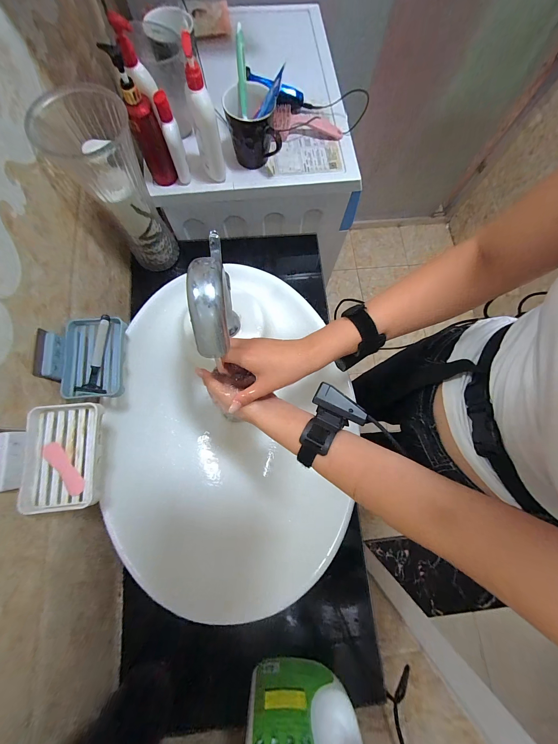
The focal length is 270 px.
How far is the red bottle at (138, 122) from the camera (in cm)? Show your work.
Opposite edges: (111, 44), (168, 186)
True size parallel to the image plane ~ 27.8 cm
Size in pixels = sqrt((168 - 111)**2 + (186 - 44)**2) = 153 px
Depth = focal length * true size / size in pixels = 270 * 27.8 / 153 = 49.1 cm
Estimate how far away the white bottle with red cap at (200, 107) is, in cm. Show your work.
Opposite edges: (184, 30), (217, 183)
True size parallel to the image plane ~ 28.4 cm
Size in pixels = sqrt((217 - 184)**2 + (183 - 30)**2) = 157 px
Depth = focal length * true size / size in pixels = 270 * 28.4 / 157 = 48.8 cm
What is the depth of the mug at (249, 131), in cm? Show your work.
Opposite edges: (235, 85), (260, 168)
True size parallel to the image plane ~ 17.8 cm
Size in pixels = sqrt((260 - 235)**2 + (168 - 85)**2) = 87 px
Depth = focal length * true size / size in pixels = 270 * 17.8 / 87 = 55.2 cm
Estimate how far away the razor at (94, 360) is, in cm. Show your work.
Opposite edges: (102, 315), (96, 393)
True size parallel to the image plane ~ 11.9 cm
Size in pixels = sqrt((102 - 96)**2 + (393 - 315)**2) = 78 px
Depth = focal length * true size / size in pixels = 270 * 11.9 / 78 = 41.2 cm
